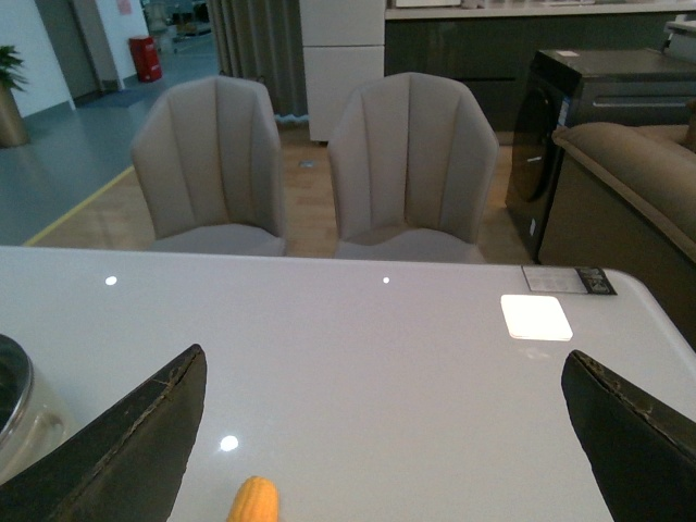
Quick one: the surface at 297,502 or the surface at 284,333, which is farther out from the camera? Answer in a sentence. -> Of the surface at 284,333 and the surface at 297,502, the more distant from the viewpoint is the surface at 284,333.
From the camera's point of view, is the surface at 240,431 more than 100 centimetres away? -> no
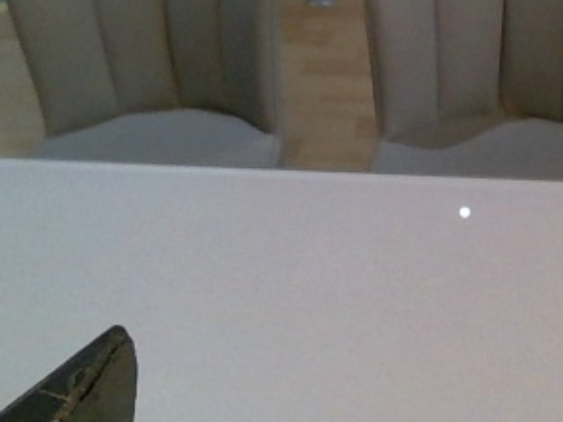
Quick one: the surface at 389,26 or the surface at 480,347, which is farther out from the camera? Answer in a sentence. -> Of the surface at 480,347 and the surface at 389,26, the more distant from the viewpoint is the surface at 389,26.
From the camera's point of view, is the surface at 454,278 more than 100 centimetres away? -> no
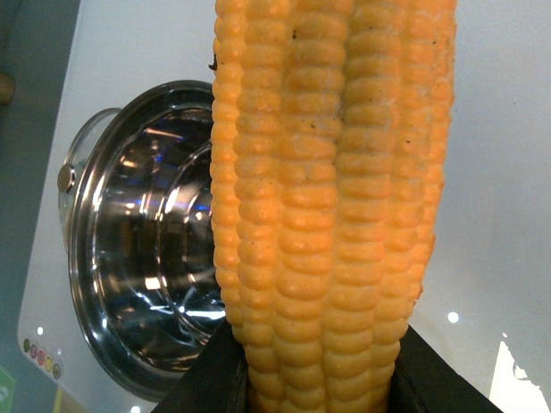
Quick one: the surface at 115,220 or the surface at 279,388, which is farther out from the camera? Answer in a sentence. -> Of the surface at 279,388 and the surface at 115,220, the more distant from the viewpoint is the surface at 115,220.
From the camera's point of view, is the surface at 313,170 more than 4 centimetres away? -> yes
